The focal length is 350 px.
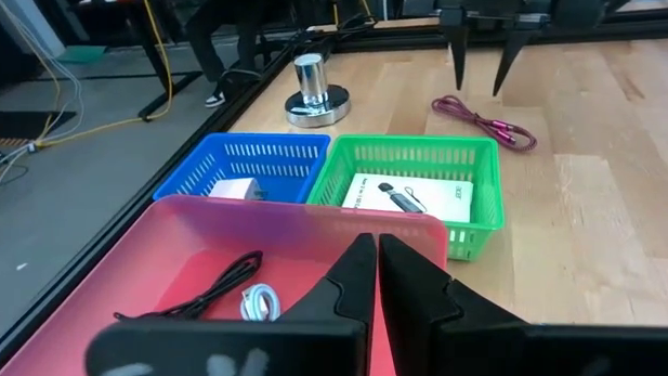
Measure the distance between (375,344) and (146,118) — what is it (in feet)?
10.264

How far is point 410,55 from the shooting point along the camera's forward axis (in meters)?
0.627

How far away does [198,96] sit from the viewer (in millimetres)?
3026

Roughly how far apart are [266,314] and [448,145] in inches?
8.71

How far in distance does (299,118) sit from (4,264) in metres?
2.179

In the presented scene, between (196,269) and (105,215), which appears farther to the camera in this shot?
(105,215)

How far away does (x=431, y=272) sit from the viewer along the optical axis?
7.8 centimetres

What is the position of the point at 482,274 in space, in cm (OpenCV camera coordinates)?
(11.9, 7.0, 27.9)

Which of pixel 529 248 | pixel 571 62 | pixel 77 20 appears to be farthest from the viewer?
pixel 77 20

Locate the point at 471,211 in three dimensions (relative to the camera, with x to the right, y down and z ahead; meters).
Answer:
(0.125, 0.022, 0.318)

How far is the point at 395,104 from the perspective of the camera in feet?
1.663

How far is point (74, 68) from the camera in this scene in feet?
14.012

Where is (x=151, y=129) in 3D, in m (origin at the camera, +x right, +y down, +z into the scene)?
(-1.418, -0.452, 2.715)

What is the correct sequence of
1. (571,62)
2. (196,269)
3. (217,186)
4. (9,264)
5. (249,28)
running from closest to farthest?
(196,269) < (217,186) < (571,62) < (9,264) < (249,28)

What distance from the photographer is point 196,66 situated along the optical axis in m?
3.532

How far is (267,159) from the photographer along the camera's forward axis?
1.322ft

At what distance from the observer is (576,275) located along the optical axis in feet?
0.870

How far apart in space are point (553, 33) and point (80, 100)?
13.544 feet

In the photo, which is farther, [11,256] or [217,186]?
[11,256]

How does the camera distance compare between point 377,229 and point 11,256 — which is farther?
point 11,256

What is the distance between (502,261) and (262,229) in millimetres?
203

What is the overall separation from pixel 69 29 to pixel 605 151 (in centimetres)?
578.8

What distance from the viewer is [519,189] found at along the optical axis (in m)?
0.343
